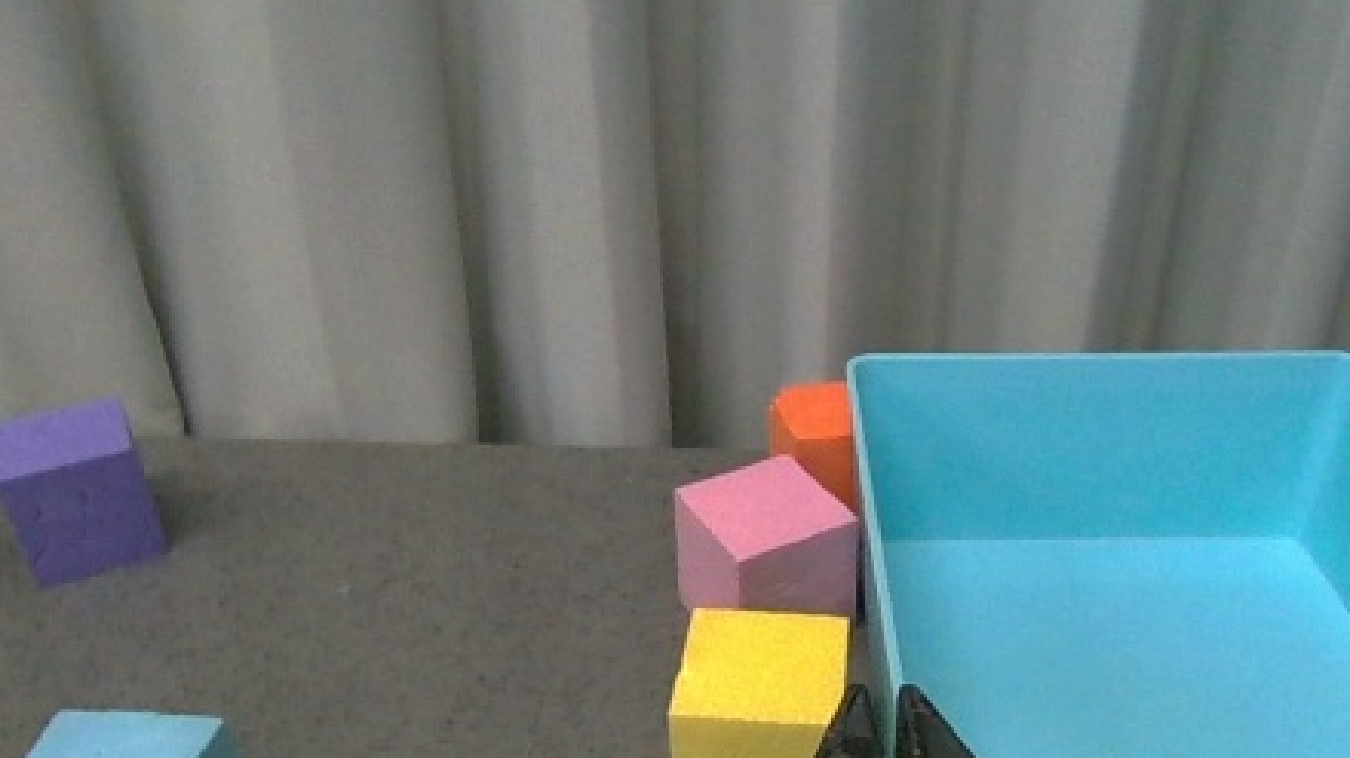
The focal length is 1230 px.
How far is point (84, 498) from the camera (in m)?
0.58
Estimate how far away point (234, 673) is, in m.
0.53
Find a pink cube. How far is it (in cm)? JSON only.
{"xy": [765, 538], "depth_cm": 50.9}
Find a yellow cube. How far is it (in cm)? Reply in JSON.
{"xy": [759, 688], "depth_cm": 42.6}
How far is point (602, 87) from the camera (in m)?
0.59
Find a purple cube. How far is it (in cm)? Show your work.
Location: (69, 477)
Endpoints: (50, 414), (97, 569)
Size in the image = sqrt((97 - 50)^2 + (569 - 414)^2) = 162 px
Physical size ≈ 8.0 cm
Distance from the camera = focal length * physical size / size in the image = 1230 * 8.0 / 162 = 60.7 cm
